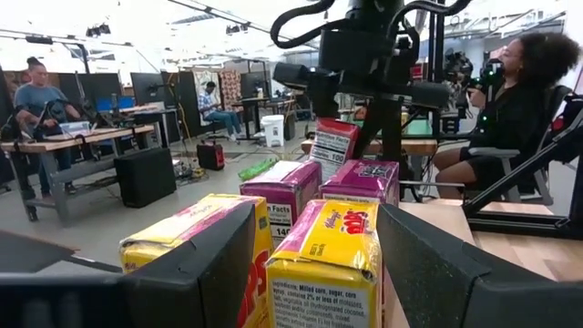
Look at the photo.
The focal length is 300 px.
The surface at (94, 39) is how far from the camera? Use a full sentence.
The estimated depth of the surface at (94, 39) from the camera is 15.4 feet.
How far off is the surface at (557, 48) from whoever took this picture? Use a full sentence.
Seen from the camera, the surface at (557, 48) lies at a depth of 4.5 feet.
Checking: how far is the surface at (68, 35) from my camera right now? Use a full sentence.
The distance between the lens and the surface at (68, 35) is 14.8 feet.
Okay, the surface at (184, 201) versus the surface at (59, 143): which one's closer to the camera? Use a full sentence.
Out of the surface at (184, 201) and the surface at (59, 143), closest to the camera is the surface at (59, 143).
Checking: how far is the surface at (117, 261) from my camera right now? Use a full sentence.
The depth of the surface at (117, 261) is 7.9 feet.
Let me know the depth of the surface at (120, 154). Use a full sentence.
From the lens, the surface at (120, 154) is about 12.1 feet away.
